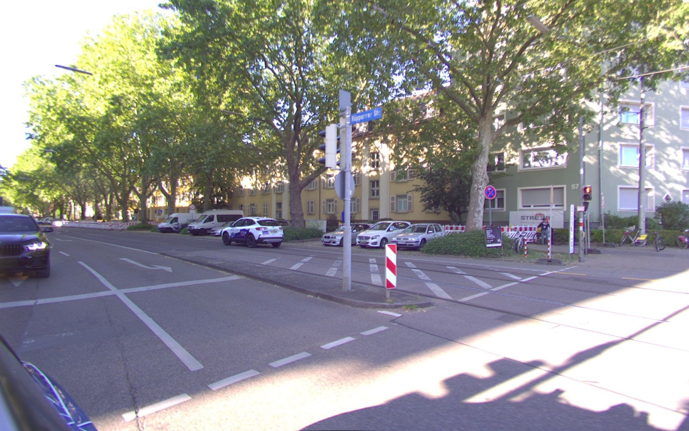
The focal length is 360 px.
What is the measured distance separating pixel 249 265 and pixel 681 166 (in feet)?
100

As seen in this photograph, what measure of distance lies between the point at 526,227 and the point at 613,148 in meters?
7.55

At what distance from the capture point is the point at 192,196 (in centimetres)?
6835

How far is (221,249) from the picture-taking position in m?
20.5

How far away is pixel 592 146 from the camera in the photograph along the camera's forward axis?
78.4ft

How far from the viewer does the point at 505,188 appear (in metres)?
27.5

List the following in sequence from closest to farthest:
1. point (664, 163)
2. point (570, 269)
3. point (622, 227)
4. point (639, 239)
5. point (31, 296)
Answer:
point (31, 296) → point (570, 269) → point (639, 239) → point (622, 227) → point (664, 163)

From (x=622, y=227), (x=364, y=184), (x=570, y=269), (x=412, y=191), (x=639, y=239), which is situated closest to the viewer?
(x=570, y=269)

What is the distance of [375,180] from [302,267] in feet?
85.2

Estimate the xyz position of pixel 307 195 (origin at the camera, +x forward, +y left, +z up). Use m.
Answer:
(45.08, 3.97, 2.26)

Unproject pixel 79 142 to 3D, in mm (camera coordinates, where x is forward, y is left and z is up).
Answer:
(47456, 34398, 9311)

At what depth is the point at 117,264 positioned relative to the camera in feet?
44.7

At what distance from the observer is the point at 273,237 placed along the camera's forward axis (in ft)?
60.1

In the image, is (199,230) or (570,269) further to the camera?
(199,230)

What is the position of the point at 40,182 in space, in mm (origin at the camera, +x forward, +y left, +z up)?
(79250, 66146, 6778)

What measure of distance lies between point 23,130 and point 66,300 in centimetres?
6140

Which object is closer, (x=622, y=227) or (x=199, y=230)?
(x=622, y=227)

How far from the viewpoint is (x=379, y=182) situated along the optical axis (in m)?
36.7

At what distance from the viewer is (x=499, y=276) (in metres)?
10.1

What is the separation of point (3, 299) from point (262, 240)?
11.4 meters

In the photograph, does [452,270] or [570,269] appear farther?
[570,269]

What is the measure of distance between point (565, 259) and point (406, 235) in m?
7.33

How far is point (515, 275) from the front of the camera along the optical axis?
10.3 metres
